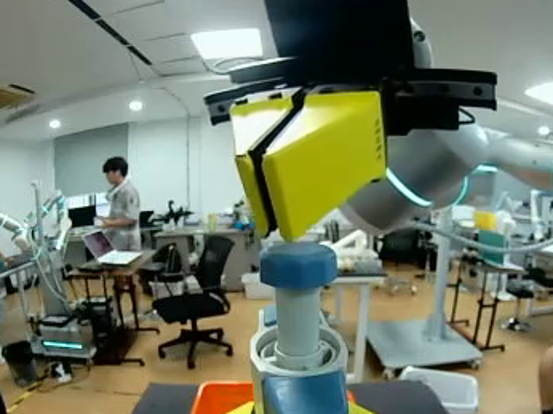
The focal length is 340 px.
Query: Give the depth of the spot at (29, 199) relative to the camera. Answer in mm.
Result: Around 4795 millimetres
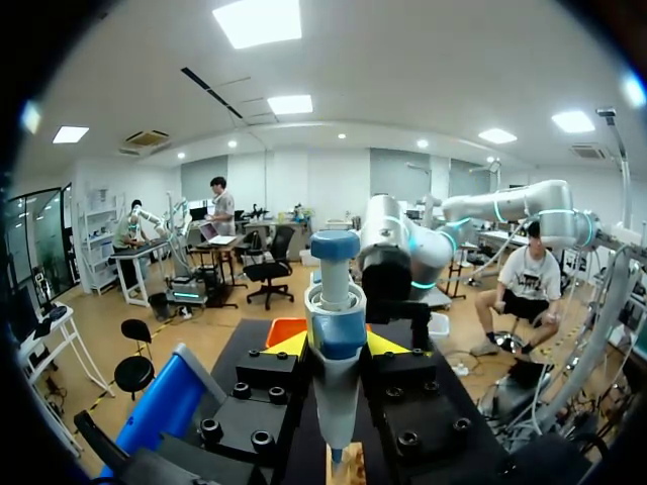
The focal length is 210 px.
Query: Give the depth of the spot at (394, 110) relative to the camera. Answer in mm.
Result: Around 2737 millimetres
